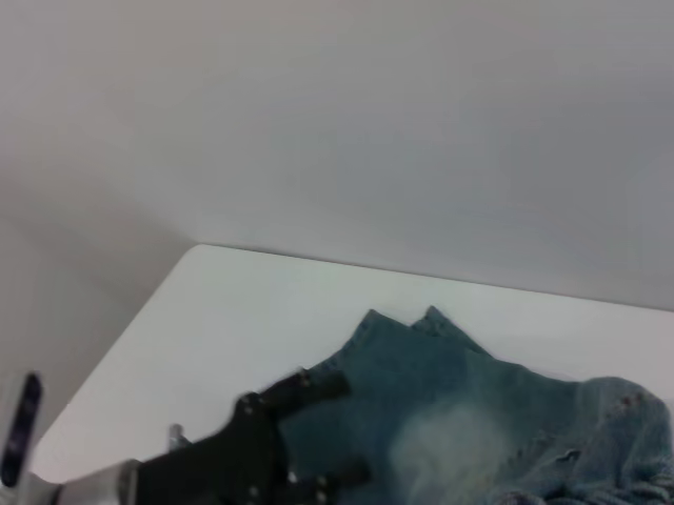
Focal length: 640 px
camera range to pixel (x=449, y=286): 0.595 meters.
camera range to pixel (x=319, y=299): 0.687 meters.
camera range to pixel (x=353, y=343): 0.614 meters.
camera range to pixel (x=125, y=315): 1.560 meters.
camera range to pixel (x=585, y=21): 0.296 meters.
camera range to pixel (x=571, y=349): 0.487 meters.
